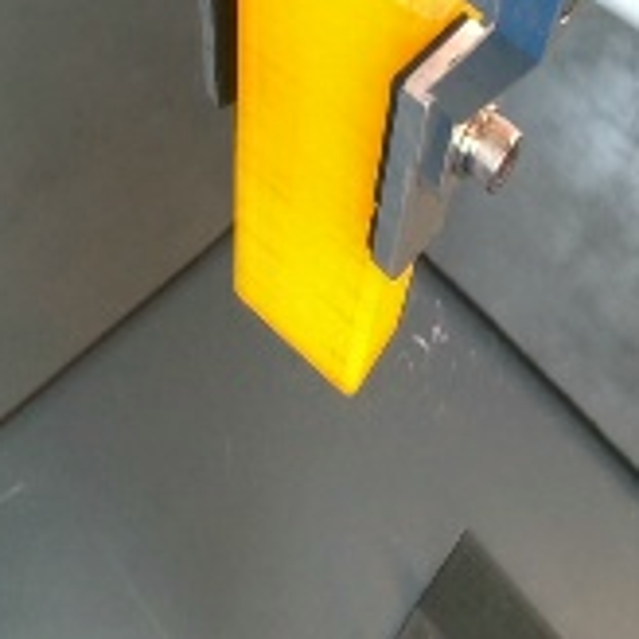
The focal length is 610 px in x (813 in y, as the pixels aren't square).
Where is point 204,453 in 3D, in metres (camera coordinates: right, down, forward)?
(-0.066, 0.057, 0.348)

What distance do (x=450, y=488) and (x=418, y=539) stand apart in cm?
3.2

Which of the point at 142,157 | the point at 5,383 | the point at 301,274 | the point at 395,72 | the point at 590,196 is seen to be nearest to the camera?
the point at 395,72

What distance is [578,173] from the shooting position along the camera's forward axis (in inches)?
15.64

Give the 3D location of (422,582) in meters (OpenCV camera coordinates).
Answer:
(0.056, 0.107, 0.342)

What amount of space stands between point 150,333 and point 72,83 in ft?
0.393

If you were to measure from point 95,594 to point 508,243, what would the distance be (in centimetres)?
29.6

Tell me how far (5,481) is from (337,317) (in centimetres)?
23.5

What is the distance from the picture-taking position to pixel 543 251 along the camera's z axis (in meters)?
0.404

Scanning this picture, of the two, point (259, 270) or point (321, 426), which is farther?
point (321, 426)

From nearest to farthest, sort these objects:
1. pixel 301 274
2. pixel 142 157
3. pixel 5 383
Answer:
1. pixel 301 274
2. pixel 5 383
3. pixel 142 157

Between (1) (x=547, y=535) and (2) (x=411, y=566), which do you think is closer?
(2) (x=411, y=566)

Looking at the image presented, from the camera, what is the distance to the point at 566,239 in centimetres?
40.0

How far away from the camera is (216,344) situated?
14.93 inches

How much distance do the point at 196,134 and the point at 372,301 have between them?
0.252 metres

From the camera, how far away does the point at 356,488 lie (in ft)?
1.172

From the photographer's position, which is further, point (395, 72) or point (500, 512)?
point (500, 512)

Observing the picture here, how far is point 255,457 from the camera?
13.91 inches

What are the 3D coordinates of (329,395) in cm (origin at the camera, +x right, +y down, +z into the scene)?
(0.5, 3.5, 37.9)

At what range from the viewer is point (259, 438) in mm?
359

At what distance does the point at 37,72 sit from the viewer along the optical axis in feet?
1.040

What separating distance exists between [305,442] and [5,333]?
0.174 m

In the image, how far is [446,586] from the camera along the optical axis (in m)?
0.322
